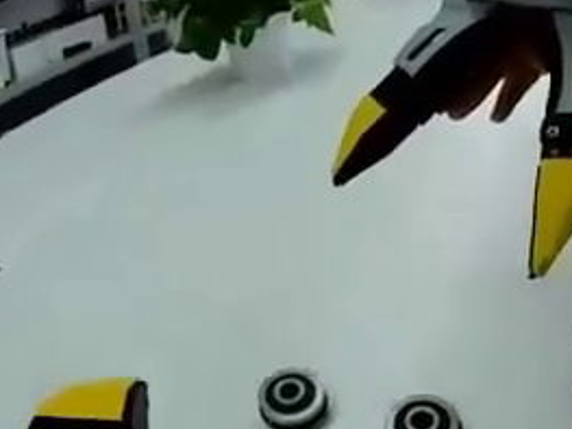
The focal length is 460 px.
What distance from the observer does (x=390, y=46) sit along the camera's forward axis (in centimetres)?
98.4

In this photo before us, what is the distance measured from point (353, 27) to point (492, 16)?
3.660ft

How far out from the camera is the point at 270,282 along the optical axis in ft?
1.273

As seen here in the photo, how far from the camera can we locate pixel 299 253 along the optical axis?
0.413m

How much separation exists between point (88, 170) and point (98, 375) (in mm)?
426

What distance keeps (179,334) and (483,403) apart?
23.1cm

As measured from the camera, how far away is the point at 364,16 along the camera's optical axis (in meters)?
1.397

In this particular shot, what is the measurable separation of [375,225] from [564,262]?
17.6 cm

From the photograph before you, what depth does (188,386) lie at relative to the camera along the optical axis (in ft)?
1.012

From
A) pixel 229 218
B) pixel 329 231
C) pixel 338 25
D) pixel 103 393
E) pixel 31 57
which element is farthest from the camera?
pixel 31 57

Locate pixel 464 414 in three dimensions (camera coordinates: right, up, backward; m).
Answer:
(0.100, -0.124, -0.245)

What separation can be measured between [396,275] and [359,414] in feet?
0.435

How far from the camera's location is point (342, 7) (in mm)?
1613

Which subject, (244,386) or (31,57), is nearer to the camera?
(244,386)

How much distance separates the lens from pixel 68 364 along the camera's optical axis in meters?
0.342

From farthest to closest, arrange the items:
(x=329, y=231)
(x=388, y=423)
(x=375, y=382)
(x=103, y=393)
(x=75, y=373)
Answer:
(x=329, y=231), (x=75, y=373), (x=375, y=382), (x=388, y=423), (x=103, y=393)

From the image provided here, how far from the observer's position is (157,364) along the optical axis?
331 mm

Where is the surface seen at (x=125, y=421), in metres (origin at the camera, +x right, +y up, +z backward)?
(-0.038, -0.046, -0.092)

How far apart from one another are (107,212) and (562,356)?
1.666 ft

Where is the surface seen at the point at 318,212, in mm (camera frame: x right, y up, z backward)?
(33, 2, -464)

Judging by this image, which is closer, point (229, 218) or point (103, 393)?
point (103, 393)

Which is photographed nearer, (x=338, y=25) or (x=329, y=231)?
(x=329, y=231)

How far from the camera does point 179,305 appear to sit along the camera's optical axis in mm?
383
